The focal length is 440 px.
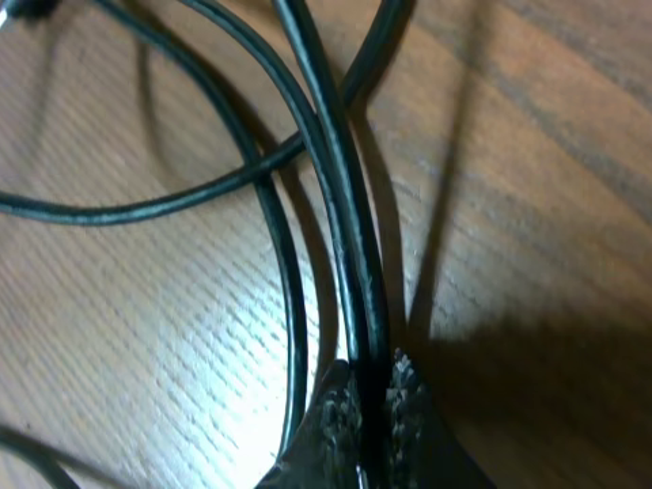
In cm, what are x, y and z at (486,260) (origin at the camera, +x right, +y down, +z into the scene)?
(3.3, 0.3, 8.9)

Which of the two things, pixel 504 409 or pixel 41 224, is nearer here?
pixel 504 409

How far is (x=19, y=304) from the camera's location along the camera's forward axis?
0.500 feet

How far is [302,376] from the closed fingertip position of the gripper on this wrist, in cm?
1.6

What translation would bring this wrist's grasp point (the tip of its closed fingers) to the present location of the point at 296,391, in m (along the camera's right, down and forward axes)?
(-0.014, 0.000, 0.009)

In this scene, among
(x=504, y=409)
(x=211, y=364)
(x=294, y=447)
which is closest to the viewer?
(x=294, y=447)

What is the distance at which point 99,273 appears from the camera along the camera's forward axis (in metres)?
0.137

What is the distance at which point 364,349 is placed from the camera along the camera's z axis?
0.307 feet

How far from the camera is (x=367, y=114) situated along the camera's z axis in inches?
3.96

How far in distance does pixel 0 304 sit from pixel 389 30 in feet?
0.502

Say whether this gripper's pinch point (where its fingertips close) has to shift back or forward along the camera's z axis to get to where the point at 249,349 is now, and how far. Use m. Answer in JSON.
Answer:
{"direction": "forward", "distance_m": 0.019}

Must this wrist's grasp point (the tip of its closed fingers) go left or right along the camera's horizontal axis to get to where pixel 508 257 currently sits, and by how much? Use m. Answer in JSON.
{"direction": "right", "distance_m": 0.029}

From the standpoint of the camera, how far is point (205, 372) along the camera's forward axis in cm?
11.9

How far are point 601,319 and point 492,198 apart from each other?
31 millimetres

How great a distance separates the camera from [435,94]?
0.094 m

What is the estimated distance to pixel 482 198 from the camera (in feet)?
0.292

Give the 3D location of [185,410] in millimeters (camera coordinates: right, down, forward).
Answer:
(-37, 45, 122)

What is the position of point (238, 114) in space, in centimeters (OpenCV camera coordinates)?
(-2.2, -3.3, 11.6)

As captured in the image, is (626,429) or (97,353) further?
(97,353)

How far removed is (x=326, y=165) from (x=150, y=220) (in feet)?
0.195

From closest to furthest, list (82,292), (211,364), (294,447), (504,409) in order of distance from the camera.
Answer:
(294,447), (504,409), (211,364), (82,292)

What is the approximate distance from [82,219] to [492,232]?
116mm

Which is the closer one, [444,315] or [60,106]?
[444,315]

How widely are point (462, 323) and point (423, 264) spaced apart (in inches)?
0.59

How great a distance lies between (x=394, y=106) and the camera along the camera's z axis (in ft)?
0.321

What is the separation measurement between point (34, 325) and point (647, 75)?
0.587 ft

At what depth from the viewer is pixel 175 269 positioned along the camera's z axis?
124 millimetres
